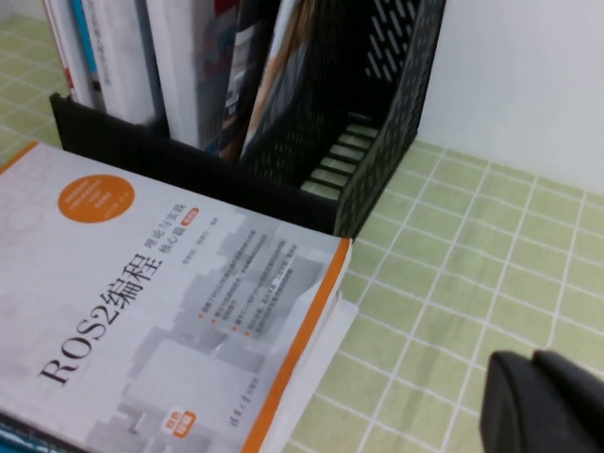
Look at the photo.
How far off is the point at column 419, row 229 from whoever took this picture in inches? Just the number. 19.3
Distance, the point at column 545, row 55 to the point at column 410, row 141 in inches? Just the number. 5.5
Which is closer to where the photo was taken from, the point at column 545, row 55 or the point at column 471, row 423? point at column 471, row 423
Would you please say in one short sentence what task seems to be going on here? The robot seems to be putting books away in a holder or tidying them.
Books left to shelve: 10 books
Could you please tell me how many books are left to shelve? 10 books
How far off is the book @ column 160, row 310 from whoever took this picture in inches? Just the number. 12.7
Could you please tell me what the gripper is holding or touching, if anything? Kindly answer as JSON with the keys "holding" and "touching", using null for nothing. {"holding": null, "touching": null}
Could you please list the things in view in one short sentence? There are several books, a black book holder, a green checked surface, a pale wall and part of a dark gripper.
